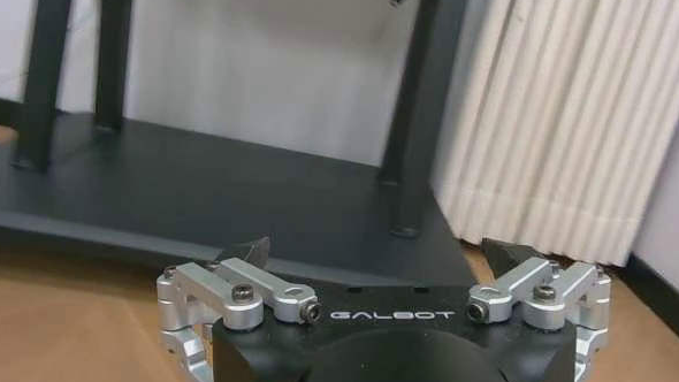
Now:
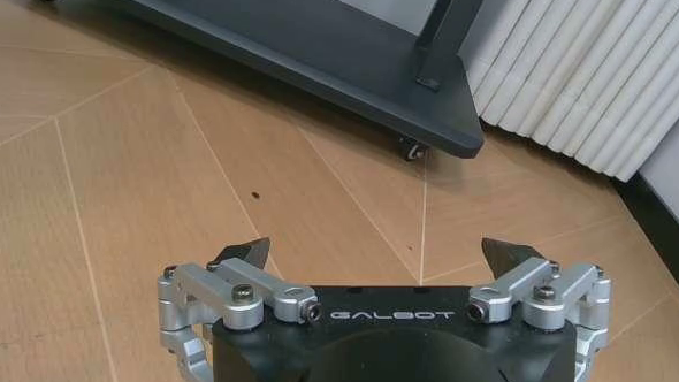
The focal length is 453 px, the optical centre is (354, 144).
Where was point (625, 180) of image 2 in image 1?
[622, 264]
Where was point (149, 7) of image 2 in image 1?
[88, 238]
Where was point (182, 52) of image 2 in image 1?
[134, 263]
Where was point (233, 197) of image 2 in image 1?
out of view
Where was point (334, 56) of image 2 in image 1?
[300, 232]
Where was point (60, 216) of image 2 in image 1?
out of view
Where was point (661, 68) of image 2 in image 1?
[620, 151]
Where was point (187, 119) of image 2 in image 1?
[150, 362]
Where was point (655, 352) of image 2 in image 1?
out of view
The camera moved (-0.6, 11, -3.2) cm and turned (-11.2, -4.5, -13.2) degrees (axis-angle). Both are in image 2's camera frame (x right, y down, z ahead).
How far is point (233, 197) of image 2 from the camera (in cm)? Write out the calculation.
In image 1: out of view, so can't triangulate
Estimated depth ~ 45.4 cm
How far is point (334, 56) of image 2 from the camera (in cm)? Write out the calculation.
In image 1: (300, 232)
Lens distortion: small
Corrected for the turn = (300, 232) rotated by (11.2, 4.5, 13.2) degrees = (328, 133)
Shift in y = 133 - 56 = 77 px
Pixels from centre = 133 - 144 = -11 px
Depth = (focal length * move down - pixels from centre * move ahead) / shift = (453 * 11 - (-11) * (-3.2)) / 77 = (4983 - 35.2) / 77 = 4947.8 / 77 = 64.3 cm
